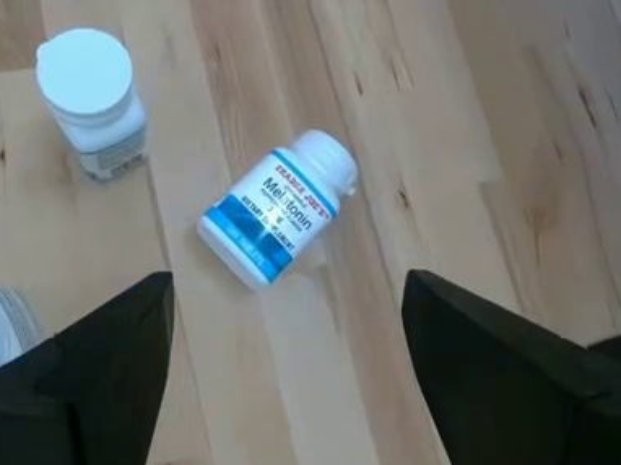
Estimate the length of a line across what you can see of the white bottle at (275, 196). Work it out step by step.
True size: about 4.8 cm
Endpoints: (250, 171), (316, 236)
Apparent size = sqrt((316 - 250)^2 + (236 - 171)^2) = 93 px
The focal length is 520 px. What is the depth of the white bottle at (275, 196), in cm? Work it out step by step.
Depth = focal length * true size / apparent size = 520 * 4.8 / 93 = 26.8 cm
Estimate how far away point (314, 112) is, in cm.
32.4
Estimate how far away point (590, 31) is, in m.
0.370
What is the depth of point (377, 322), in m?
0.303
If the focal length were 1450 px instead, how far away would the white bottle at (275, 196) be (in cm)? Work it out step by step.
Depth = focal length * true size / apparent size = 1450 * 4.8 / 93 = 74.8 cm
